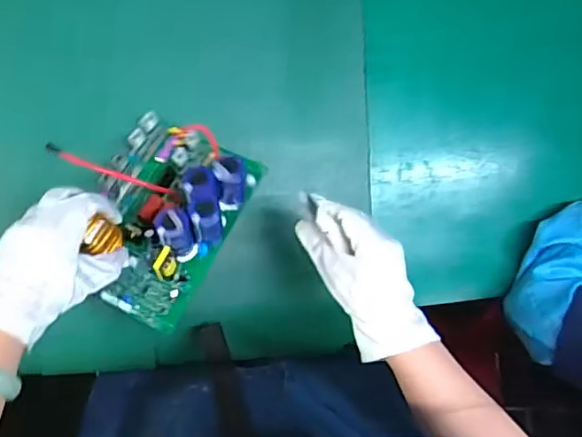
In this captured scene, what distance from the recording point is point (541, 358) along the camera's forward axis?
2.101ft

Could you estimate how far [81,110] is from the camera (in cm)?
58.3

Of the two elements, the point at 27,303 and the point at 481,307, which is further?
the point at 481,307

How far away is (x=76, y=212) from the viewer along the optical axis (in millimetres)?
449

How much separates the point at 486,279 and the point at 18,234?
0.52 metres

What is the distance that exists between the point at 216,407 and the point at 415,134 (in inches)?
15.16

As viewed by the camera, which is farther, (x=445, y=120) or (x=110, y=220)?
(x=445, y=120)

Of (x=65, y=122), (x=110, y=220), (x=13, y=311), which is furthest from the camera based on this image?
(x=65, y=122)

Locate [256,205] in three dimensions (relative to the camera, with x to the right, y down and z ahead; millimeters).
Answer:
(-46, -17, 693)

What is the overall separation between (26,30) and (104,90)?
0.335 ft

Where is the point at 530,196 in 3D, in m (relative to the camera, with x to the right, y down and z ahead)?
(0.285, -0.027, 0.707)

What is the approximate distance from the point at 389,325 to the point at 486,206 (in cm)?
27.5

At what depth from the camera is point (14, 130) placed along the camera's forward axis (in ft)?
1.87

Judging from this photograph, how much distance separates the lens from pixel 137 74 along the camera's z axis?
1.922ft

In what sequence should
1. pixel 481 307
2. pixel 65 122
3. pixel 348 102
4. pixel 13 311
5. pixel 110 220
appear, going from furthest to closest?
1. pixel 481 307
2. pixel 348 102
3. pixel 65 122
4. pixel 110 220
5. pixel 13 311

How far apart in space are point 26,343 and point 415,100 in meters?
0.49

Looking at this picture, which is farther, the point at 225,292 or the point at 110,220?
the point at 225,292

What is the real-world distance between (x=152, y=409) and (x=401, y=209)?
1.163 feet

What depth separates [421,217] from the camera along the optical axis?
666 millimetres

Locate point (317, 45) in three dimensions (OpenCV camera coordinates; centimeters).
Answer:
(2.6, -18.8, 61.1)

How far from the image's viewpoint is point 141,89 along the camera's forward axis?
0.59m

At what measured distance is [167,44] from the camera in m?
0.58

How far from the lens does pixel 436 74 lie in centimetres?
68.1
